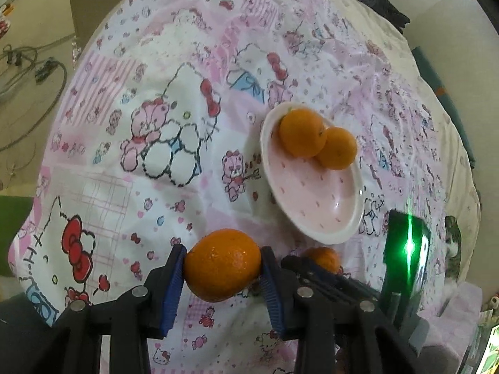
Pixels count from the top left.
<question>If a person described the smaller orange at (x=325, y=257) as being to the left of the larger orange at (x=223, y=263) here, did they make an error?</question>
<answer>yes</answer>
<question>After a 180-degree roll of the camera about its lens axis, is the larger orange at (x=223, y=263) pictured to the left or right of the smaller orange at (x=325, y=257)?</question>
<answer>right</answer>
